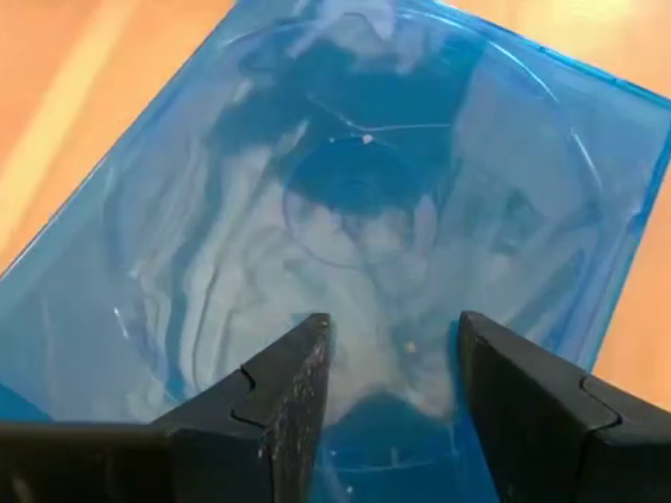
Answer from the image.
farther object (the spot at pixel (281, 66) | the spot at pixel (315, 383)) - The spot at pixel (281, 66)
farther object (the spot at pixel (459, 453) | the translucent blue jewel case near (352, 182)) - The translucent blue jewel case near (352, 182)
spatial distance the translucent blue jewel case near (352, 182) to the spot at pixel (281, 66) - 44 mm
the spot at pixel (480, 253) range from camera - 127 mm
distance from camera to the spot at pixel (271, 252) - 129 mm
depth of the spot at pixel (568, 337) - 120 mm
